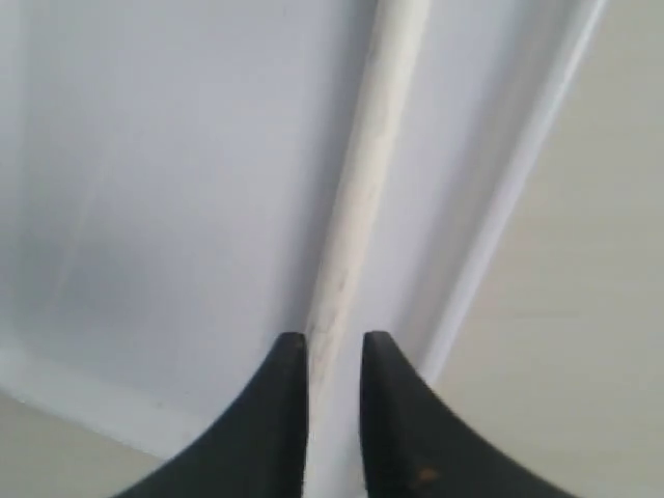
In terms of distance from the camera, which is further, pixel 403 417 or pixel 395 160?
pixel 395 160

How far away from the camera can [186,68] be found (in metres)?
0.170

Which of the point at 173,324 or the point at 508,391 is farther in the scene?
the point at 173,324

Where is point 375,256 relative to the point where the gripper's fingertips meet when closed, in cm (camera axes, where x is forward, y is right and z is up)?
(5.9, 1.4, 2.4)

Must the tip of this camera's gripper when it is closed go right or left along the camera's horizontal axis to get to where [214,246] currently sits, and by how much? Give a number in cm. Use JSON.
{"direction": "left", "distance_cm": 4.5}

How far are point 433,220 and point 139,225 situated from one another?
11.0 centimetres

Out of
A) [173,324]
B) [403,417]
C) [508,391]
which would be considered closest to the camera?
[403,417]

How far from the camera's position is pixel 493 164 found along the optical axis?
0.521ft

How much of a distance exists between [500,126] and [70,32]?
0.144 metres

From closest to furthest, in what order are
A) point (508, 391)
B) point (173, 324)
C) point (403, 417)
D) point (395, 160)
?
point (403, 417) → point (395, 160) → point (508, 391) → point (173, 324)

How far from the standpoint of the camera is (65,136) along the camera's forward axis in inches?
7.44

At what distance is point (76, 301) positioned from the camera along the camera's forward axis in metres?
0.215

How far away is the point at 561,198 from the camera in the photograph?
0.159 metres

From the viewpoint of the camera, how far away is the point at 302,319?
0.636 ft

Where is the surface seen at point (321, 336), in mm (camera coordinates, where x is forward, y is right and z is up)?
(194, -4, -41)

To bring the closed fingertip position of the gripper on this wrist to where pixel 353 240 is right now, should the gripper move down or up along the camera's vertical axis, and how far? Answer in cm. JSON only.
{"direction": "up", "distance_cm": 3.0}

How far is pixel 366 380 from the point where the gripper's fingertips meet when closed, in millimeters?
18

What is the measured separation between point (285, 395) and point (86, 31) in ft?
0.482

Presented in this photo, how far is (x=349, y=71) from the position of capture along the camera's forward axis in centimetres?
15.8

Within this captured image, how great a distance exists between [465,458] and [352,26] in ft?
0.408

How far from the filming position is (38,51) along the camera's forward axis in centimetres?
17.9

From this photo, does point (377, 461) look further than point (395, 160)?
No

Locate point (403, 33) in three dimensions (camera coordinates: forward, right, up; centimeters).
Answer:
(15.1, 2.1, 5.7)

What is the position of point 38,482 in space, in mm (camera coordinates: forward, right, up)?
(256, -145, -127)

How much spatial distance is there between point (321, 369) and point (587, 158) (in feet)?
0.392

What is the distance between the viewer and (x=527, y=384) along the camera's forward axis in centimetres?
18.3

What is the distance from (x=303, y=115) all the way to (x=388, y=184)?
36 millimetres
